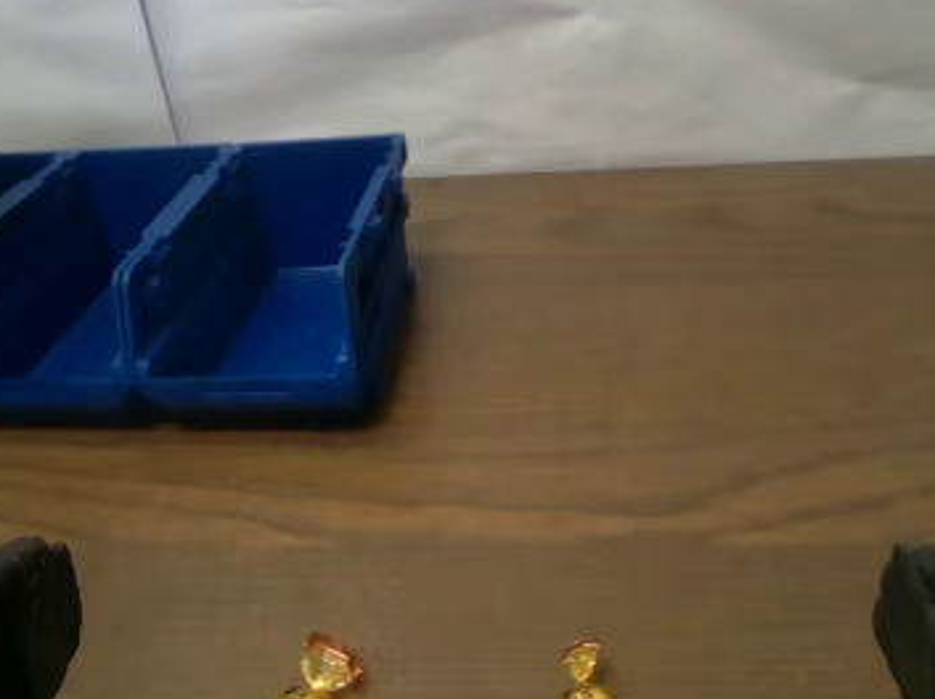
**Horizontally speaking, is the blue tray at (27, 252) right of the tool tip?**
No

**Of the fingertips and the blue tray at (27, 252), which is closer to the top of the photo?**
The blue tray at (27, 252) is closer to the top edge than the fingertips.

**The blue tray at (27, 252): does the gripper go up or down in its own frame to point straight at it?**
The gripper should go down.

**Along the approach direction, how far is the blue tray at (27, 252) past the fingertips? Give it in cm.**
Estimated 32.1 cm.

